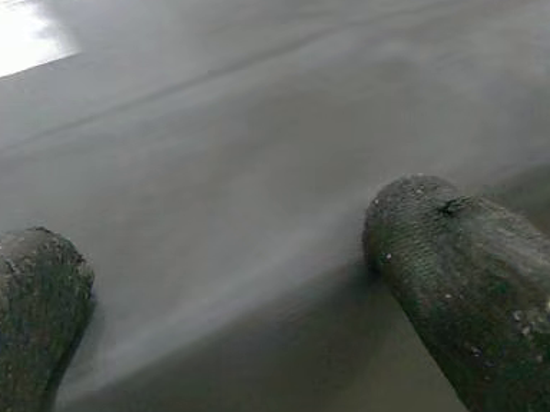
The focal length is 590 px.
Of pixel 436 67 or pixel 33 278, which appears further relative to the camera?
pixel 436 67

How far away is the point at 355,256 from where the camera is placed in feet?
0.369

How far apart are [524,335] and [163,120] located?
0.310 feet

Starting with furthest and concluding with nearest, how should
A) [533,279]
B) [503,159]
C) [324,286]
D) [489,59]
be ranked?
[489,59] > [503,159] > [324,286] > [533,279]

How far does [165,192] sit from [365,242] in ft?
0.134

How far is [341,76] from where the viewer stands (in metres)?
0.155

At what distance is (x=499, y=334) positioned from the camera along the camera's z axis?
2.78 inches

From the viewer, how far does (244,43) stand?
16.5 cm

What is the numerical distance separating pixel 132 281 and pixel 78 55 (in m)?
0.079

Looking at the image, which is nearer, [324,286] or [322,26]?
[324,286]

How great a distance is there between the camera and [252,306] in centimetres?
10.4

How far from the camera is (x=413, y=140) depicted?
0.136m

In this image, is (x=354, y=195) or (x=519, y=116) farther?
(x=519, y=116)

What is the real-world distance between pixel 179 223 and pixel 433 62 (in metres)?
0.090

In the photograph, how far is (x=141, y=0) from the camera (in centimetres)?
17.7

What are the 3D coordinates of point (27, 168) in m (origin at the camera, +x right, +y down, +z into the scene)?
(-0.053, -0.008, 0.120)

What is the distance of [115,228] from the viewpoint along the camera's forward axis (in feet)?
0.364

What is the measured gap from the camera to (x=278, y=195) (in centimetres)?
12.0

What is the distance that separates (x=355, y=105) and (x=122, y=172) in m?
0.060

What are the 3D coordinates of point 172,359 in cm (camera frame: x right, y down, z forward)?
(-1.7, 2.6, 9.6)

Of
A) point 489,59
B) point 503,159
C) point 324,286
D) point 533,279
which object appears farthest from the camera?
point 489,59

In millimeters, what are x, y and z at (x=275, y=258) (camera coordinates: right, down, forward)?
(0, 10, 110)
